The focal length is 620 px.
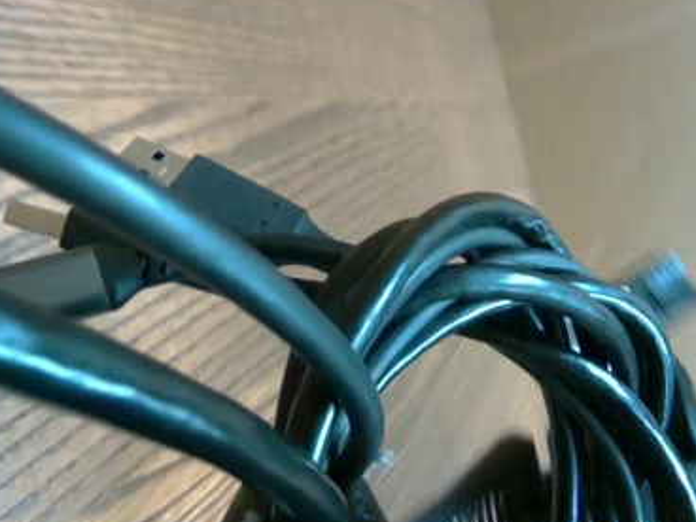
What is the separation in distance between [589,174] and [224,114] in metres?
0.74

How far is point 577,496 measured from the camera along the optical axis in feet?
0.45

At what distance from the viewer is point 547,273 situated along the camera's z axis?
0.385 ft

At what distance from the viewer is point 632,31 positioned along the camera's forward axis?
832 mm

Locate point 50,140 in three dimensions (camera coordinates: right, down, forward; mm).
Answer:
(-25, -10, 50)

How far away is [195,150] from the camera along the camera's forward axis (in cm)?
25.1

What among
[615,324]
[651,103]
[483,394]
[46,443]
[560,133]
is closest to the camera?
[615,324]

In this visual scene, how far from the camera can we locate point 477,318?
0.346ft

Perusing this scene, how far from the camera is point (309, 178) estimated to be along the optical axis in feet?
1.09

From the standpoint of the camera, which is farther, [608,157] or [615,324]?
[608,157]

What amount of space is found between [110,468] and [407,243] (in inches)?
5.39

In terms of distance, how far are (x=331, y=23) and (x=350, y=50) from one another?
2.6 cm

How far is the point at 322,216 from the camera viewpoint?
13.22 inches

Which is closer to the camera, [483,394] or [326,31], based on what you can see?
[326,31]

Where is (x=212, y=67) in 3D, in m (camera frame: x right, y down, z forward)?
(-0.061, -0.086, 0.275)

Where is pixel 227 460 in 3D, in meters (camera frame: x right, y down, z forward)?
(-0.013, 0.021, 0.064)

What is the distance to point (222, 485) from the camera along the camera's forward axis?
0.731 feet

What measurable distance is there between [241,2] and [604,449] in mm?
267

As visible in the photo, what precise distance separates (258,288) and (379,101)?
1.323 ft

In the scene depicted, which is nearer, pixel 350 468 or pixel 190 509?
pixel 350 468

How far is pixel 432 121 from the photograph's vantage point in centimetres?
55.3

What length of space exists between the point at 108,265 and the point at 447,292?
69mm

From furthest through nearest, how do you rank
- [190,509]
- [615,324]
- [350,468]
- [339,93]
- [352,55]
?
[352,55] → [339,93] → [190,509] → [615,324] → [350,468]
